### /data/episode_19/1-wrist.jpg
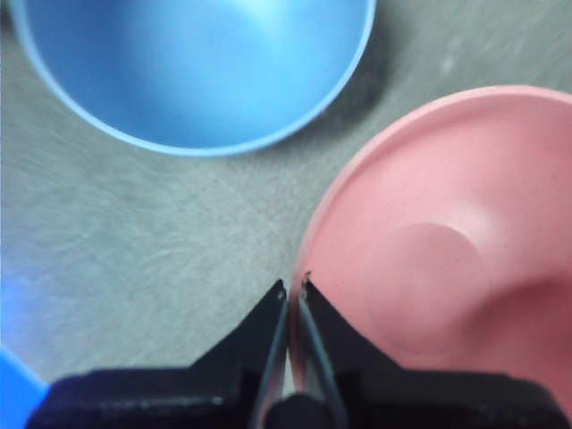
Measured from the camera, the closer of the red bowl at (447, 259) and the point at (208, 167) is the red bowl at (447, 259).
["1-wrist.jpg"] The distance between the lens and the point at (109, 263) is 0.23 metres.
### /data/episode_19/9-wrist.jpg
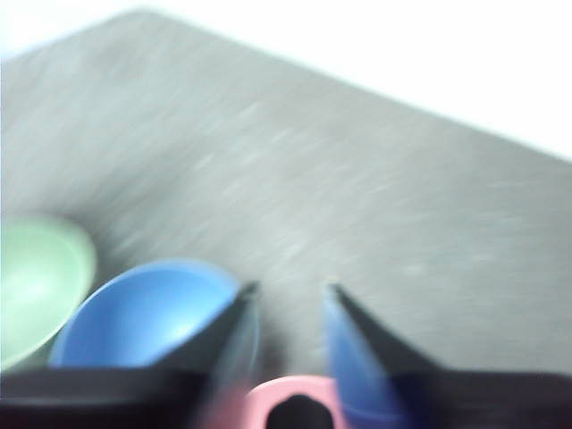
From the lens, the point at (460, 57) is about 0.64 metres away.
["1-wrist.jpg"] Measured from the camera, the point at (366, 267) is 0.17 metres away.
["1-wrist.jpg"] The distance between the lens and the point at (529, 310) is 0.17 metres.
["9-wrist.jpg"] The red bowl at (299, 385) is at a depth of 0.30 metres.
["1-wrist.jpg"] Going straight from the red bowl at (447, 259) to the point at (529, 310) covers 0.04 metres.
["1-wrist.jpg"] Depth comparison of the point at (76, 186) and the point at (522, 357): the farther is the point at (76, 186).
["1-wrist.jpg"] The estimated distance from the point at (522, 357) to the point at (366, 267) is 0.07 metres.
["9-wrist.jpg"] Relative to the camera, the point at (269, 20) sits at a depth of 0.79 metres.
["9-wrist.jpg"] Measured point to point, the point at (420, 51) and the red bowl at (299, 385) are 0.58 metres apart.
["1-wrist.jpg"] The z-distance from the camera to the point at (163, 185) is 0.23 metres.
